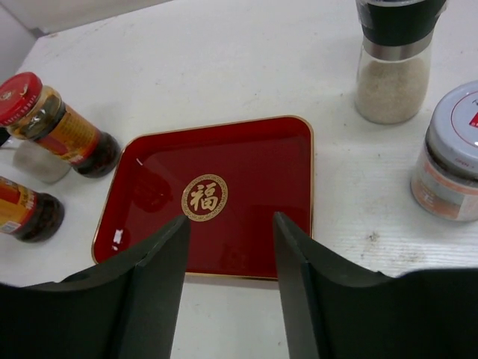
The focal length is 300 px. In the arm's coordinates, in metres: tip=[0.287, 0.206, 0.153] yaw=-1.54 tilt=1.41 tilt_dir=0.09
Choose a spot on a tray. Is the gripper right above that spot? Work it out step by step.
Tray: at (229, 175)
Going straight down, the gripper lands at: (290, 275)
Offset right in the picture ~ -0.055 m
Offset up in the picture ~ 0.112 m
Picture right, in the arm's axes = (cos(yaw), sin(yaw)) = (cos(-1.54), sin(-1.54)) = (0.031, -1.000)
Picture up, in the arm's axes = (-sin(yaw), cos(yaw)) = (1.000, 0.031)
Move = offset right * picture right + offset up * picture up = -0.055 * (0.031, -1.000) + 0.112 * (1.000, 0.031) = (0.110, 0.058) m
New position = tip + move = (0.287, 0.206) + (0.110, 0.058) = (0.397, 0.264) m
Length of the move = sqrt(0.110**2 + 0.058**2) = 0.124 m
Lined up (within 0.02 m)? 0.124 >= 0.02, so no
